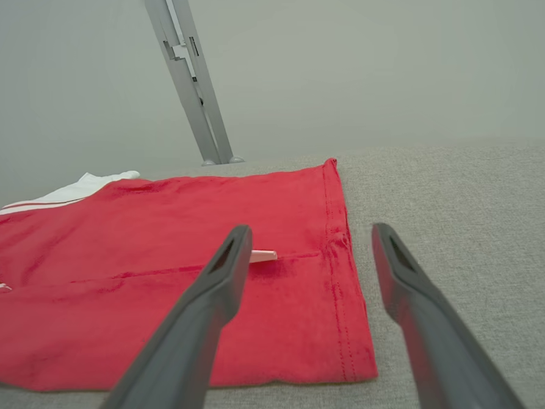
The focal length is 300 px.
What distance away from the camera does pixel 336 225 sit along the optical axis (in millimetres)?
249

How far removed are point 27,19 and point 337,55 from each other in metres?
0.62

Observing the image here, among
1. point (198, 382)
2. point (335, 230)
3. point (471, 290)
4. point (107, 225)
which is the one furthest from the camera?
point (107, 225)

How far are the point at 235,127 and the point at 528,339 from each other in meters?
0.65

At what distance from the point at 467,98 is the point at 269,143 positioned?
0.45 m

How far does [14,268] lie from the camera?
0.28 m

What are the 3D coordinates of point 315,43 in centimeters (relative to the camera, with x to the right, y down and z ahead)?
(8.5, -31.7, 58.6)

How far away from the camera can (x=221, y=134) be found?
0.72 meters

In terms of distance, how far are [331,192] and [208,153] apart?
52.5cm

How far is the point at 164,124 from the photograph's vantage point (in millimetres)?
725

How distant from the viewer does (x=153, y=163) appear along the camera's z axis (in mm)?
788

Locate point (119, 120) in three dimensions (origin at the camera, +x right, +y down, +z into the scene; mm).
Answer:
(-353, -195, 731)

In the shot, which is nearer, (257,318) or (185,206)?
(257,318)

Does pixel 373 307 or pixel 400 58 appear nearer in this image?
pixel 373 307

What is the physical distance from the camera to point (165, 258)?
26.1 cm

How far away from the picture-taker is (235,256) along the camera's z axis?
0.09 meters

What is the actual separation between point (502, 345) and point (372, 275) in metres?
0.09

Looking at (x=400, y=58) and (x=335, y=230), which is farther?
(x=400, y=58)

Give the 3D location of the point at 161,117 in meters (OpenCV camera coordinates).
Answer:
(-0.252, -0.199, 0.715)

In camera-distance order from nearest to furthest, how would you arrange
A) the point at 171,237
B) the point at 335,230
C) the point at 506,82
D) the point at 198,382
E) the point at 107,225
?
the point at 198,382, the point at 335,230, the point at 171,237, the point at 107,225, the point at 506,82

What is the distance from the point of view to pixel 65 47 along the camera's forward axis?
2.132 feet

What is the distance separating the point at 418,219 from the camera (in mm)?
250

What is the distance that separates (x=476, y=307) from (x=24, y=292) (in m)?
0.33
